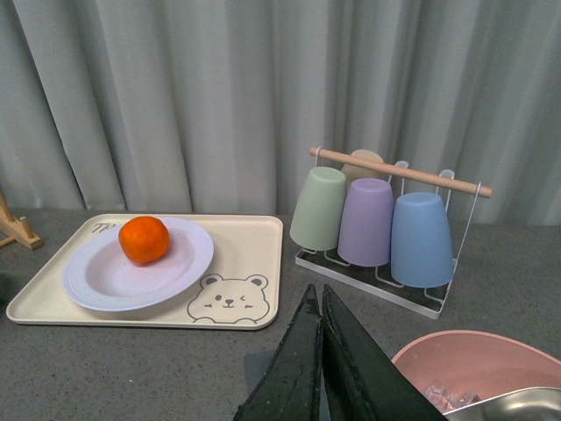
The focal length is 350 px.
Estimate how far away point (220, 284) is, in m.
0.538
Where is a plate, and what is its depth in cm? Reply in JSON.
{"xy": [97, 284], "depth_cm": 52.1}
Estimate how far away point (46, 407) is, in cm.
37.6
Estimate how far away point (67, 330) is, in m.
0.466
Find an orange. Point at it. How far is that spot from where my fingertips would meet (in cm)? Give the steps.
Where the fingertips would meet: at (308, 293), depth ≈ 10.0 cm
Orange: at (145, 239), depth ≈ 54.6 cm
Ahead = object depth − fingertip depth = 54.6 − 10.0 = 44.6 cm
Right of the fingertips ≈ -22.1 cm
Down from the fingertips ≈ 1.7 cm
Distance = √(ahead² + right² + down²) = √(44.6² + (-22.1)² + 1.7²) = 49.8 cm
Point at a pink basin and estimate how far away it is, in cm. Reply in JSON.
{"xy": [473, 369], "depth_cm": 34.1}
